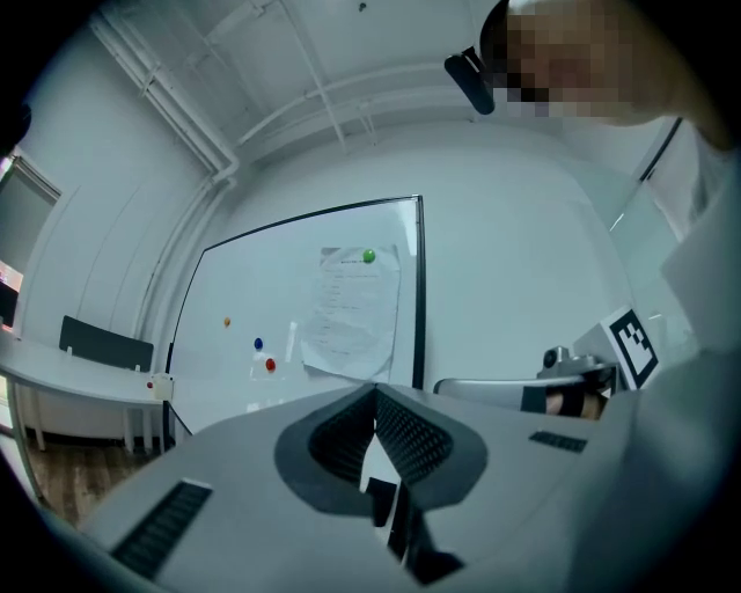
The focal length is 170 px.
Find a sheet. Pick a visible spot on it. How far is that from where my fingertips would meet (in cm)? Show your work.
Where the fingertips would meet: at (383, 378), depth ≈ 11.0 cm
Sheet: at (349, 314), depth ≈ 37.7 cm
Forward = object depth - fingertip depth = 37.7 - 11.0 = 26.7 cm
Right of the fingertips ≈ -5.6 cm
Down from the fingertips ≈ -1.7 cm
Distance = sqrt(forward^2 + right^2 + down^2) = sqrt(26.7^2 + (-5.6)^2 + (-1.7)^2) = 27.3 cm
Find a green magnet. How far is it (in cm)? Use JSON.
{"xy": [368, 256], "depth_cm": 41.2}
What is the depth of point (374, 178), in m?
1.104
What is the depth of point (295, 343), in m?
0.395
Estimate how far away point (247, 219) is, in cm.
143.4
